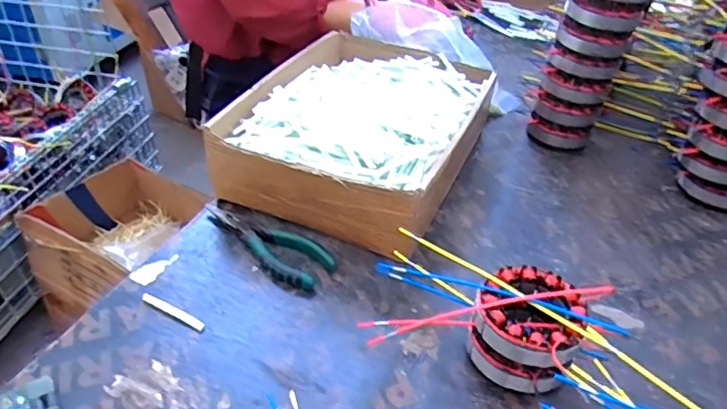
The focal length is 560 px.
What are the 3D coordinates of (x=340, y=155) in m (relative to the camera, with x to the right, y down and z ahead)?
(-0.023, -0.049, 0.556)

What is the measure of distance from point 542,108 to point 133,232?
79.4 centimetres

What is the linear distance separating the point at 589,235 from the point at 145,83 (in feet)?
5.59

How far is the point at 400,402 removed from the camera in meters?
0.44

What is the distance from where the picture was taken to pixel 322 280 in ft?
1.74

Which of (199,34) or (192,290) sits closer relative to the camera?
(192,290)

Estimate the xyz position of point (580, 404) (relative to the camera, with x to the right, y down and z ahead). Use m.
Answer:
(0.171, 0.157, 0.439)

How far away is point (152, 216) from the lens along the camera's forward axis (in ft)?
3.74

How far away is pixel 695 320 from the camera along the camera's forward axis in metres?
0.53

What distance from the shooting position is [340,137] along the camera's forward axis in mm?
561

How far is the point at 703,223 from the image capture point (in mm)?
640

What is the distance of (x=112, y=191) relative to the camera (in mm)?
1094

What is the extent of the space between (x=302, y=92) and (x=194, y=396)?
14.52 inches

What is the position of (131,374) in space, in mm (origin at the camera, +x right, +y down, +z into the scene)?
(-185, 136, 446)

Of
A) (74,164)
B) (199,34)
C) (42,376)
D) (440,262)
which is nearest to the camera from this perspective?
(42,376)

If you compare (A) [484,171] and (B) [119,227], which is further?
(B) [119,227]

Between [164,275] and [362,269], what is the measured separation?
0.19m

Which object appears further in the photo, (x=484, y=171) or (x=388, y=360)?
(x=484, y=171)

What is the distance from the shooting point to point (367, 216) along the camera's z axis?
0.53 meters

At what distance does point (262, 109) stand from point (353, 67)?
169 millimetres

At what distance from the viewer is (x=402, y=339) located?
1.586 ft

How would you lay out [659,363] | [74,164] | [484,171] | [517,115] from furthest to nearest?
[74,164] > [517,115] > [484,171] > [659,363]

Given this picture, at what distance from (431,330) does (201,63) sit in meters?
0.77
